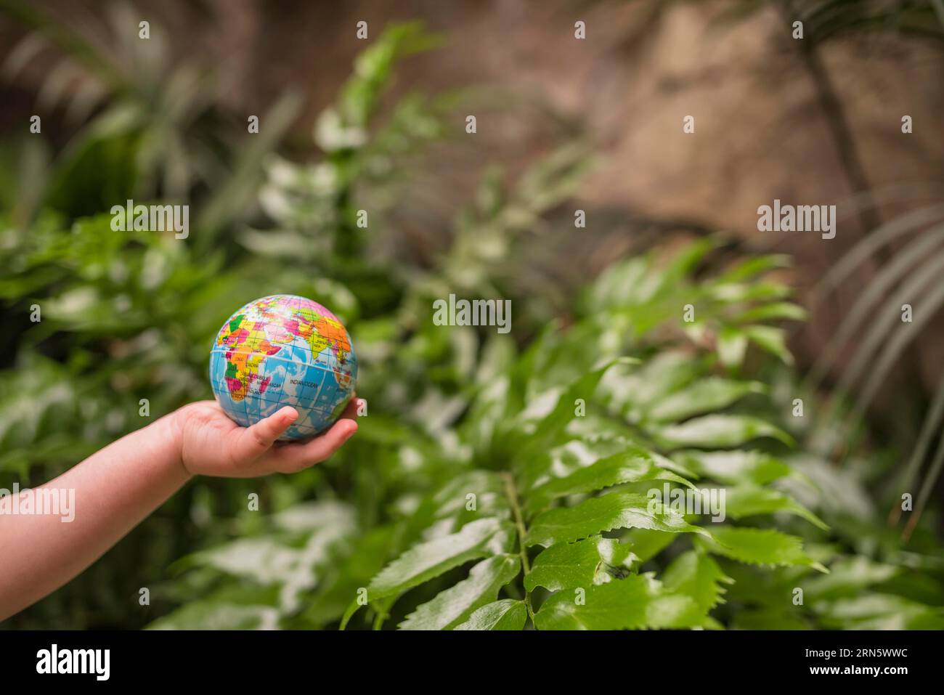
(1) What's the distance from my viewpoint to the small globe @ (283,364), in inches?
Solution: about 15.6 in
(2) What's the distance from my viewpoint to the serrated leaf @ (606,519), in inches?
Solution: about 14.6 in
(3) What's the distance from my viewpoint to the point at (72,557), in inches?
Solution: about 15.5 in
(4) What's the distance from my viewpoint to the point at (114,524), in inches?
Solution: about 15.7 in
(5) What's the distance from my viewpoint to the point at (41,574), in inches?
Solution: about 15.4 in
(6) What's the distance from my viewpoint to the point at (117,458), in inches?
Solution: about 15.6 in
